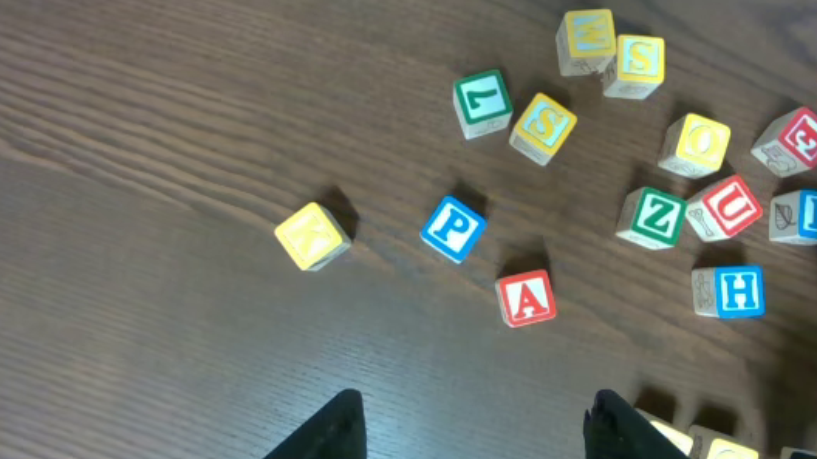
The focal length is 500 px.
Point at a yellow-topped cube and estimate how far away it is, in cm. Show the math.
Position in the image: (587, 37)
Edges: (583, 12), (588, 73)
Apparent span = √((588 - 583)² + (73 - 12)²) = 61 px
Real span ≈ 3.8 cm
Depth = focal length × real span / apparent span = 500 × 3.8 / 61 = 31.1 cm
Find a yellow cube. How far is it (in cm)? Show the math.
Position in the image: (311, 235)
Edges: (295, 213), (329, 260)
Apparent span = √((329 - 295)² + (260 - 213)²) = 58 px
Real span ≈ 3.5 cm
Depth = focal length × real span / apparent span = 500 × 3.5 / 58 = 30.2 cm
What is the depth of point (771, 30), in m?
0.353
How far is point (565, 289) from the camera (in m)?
0.332
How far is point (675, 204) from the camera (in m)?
0.308
